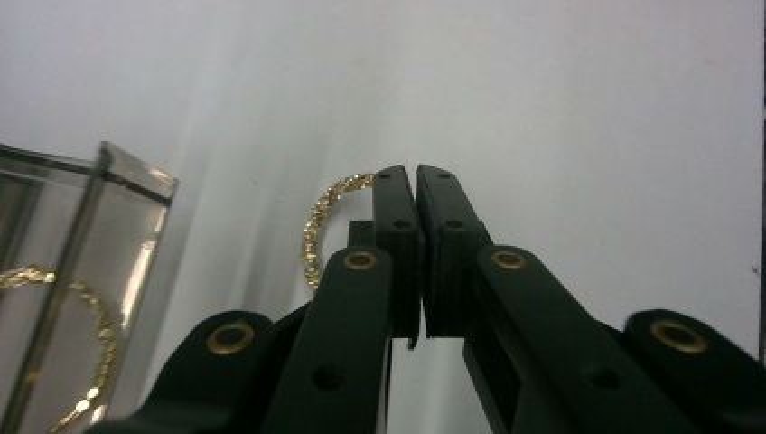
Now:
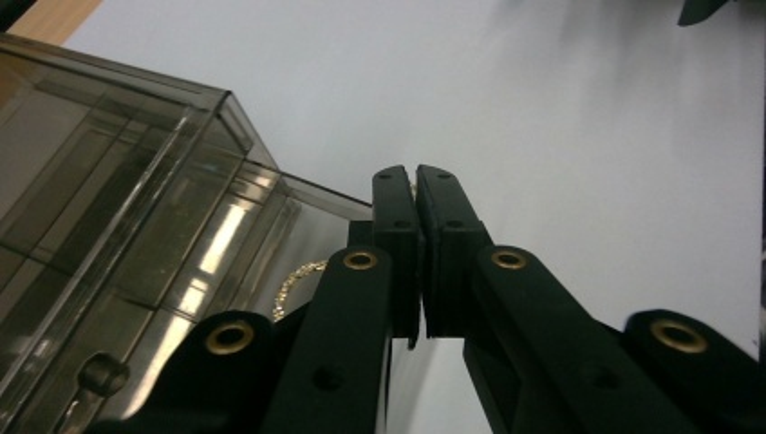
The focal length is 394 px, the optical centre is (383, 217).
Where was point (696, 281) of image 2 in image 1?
[669, 188]
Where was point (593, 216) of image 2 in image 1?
[511, 108]
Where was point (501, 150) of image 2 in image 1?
[363, 22]
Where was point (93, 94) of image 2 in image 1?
out of view
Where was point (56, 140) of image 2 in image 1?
out of view
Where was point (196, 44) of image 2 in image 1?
out of view
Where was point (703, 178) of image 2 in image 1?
[677, 21]
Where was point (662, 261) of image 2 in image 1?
[618, 165]
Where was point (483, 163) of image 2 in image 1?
[336, 47]
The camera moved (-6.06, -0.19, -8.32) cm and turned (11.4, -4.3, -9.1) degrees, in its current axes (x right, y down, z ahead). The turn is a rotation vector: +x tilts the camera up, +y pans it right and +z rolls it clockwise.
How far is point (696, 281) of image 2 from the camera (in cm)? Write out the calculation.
In image 1: (669, 188)
Lens distortion: small
With the camera's turn undone = (669, 188) rotated by (-11.4, 4.3, 9.1) degrees = (717, 319)
Shift in y = 319 - 281 = 38 px
Pixels from centre = 319 - 217 = 102 px
Depth = (focal length * move down - pixels from centre * move ahead) / shift = (394 * (-0.19) - 102 * (-8.32)) / 38 = (-74.86 - (-848.64)) / 38 = 773.78 / 38 = 20.4 cm
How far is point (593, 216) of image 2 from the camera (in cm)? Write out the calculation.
In image 1: (511, 108)
Lens distortion: small
With the camera's turn undone = (511, 108) rotated by (-11.4, 4.3, 9.1) degrees = (550, 210)
Shift in x = 550 - 593 = -43 px
Pixels from centre = 550 - 383 = 167 px
Depth = (focal length * move right - pixels from centre * move ahead) / shift = (394 * (-6.06) - 167 * (-8.32)) / (-43) = (-2387.64 - (-1389.44)) / (-43) = -998.2 / (-43) = 23.2 cm
